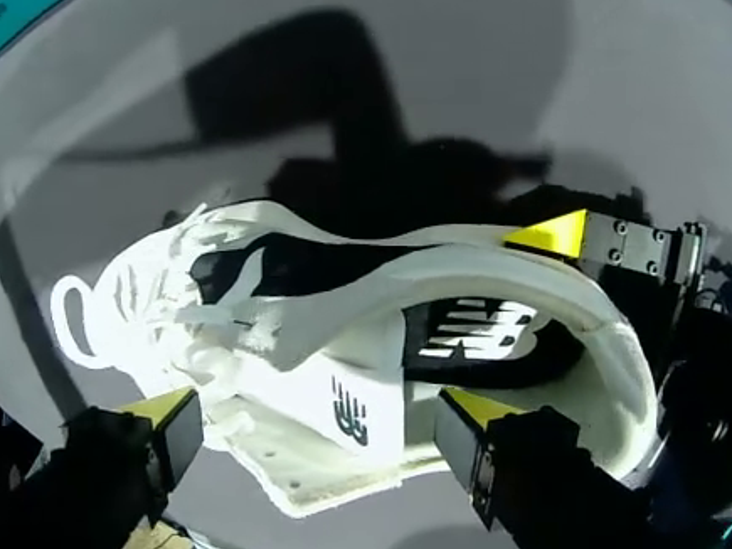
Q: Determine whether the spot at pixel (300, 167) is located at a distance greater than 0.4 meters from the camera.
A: no
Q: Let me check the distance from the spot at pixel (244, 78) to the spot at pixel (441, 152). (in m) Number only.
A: 0.119
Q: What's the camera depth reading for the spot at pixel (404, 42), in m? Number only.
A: 0.158
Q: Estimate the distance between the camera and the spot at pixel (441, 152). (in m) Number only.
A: 0.173
